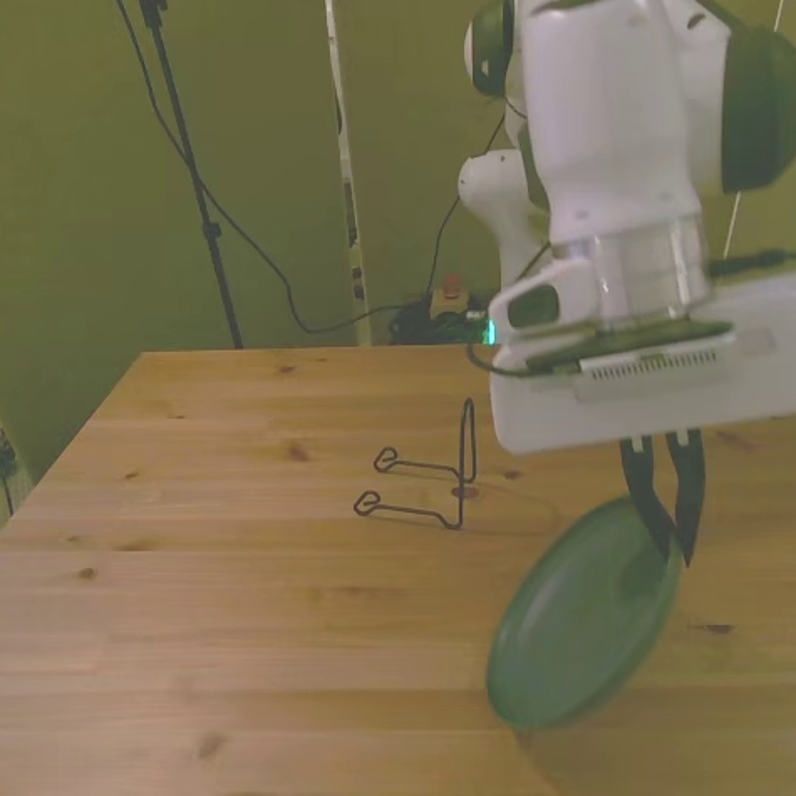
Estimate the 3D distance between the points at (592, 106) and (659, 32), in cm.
4.8
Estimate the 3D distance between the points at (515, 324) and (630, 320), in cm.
6.5
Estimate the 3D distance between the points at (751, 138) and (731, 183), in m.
0.034
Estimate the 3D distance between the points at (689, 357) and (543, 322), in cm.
8.8
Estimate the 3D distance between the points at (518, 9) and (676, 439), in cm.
41.1
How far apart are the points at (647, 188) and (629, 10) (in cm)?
8.4
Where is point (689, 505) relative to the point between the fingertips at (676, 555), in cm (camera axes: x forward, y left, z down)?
-2.3, 0.0, -3.7
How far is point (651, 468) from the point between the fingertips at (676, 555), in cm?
7.0
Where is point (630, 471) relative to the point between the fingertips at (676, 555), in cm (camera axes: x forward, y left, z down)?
-2.1, 3.6, -5.8
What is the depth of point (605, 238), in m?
0.352
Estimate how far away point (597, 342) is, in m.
0.387
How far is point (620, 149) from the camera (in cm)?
33.2
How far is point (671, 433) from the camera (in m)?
0.401
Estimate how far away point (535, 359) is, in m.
0.397
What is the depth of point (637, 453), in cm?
40.9
